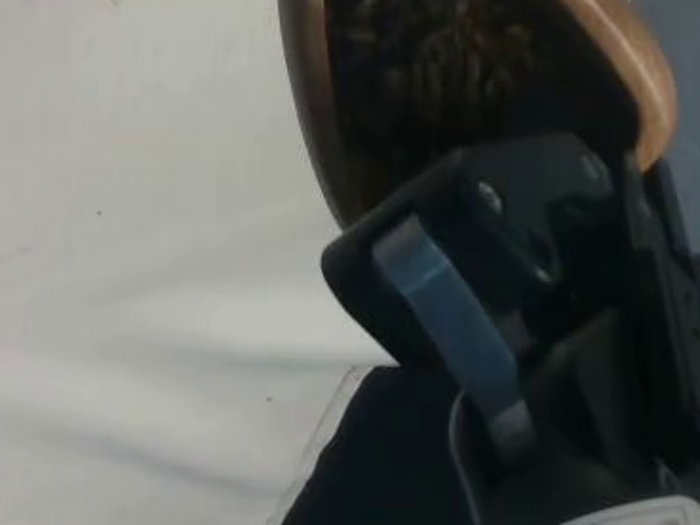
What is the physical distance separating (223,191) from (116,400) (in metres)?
0.161

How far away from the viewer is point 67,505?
0.700 meters

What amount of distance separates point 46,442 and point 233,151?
0.215 meters

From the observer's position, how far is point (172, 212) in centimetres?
52.5

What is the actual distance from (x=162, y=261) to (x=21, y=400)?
105 millimetres

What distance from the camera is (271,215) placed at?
0.568 metres

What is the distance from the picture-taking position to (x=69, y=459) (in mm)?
656

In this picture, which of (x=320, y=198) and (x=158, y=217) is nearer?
(x=158, y=217)

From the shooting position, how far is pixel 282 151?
1.745ft

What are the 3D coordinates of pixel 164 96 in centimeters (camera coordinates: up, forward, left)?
(6.4, 46.4, 7.1)

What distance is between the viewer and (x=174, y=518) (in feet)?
2.631

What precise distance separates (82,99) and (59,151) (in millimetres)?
26

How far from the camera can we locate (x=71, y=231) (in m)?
0.500

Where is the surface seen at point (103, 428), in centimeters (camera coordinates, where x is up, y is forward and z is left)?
(-9.2, 65.0, 13.5)

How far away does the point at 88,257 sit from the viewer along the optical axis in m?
0.520

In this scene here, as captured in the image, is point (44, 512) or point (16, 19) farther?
point (44, 512)

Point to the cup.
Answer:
(468,46)

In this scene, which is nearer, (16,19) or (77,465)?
(16,19)
